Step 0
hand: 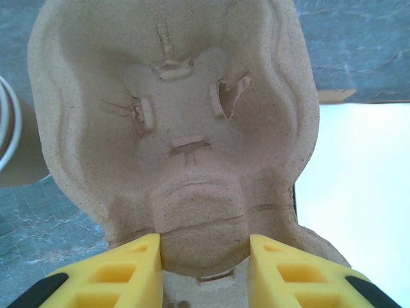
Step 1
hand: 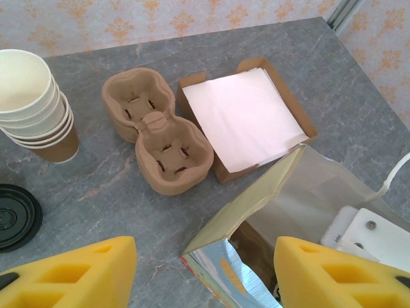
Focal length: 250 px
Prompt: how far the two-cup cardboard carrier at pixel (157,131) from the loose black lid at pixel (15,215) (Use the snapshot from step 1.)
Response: 0.233 m

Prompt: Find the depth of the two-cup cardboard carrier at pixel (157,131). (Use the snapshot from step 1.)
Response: 0.387 m

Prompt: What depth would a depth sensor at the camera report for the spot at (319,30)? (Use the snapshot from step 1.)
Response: 0.709 m

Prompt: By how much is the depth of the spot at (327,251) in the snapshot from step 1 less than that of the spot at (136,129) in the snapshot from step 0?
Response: 0.052 m

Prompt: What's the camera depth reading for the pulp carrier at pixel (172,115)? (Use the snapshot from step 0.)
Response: 0.132 m

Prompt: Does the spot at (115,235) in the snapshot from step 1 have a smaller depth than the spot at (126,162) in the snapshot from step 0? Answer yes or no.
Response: no

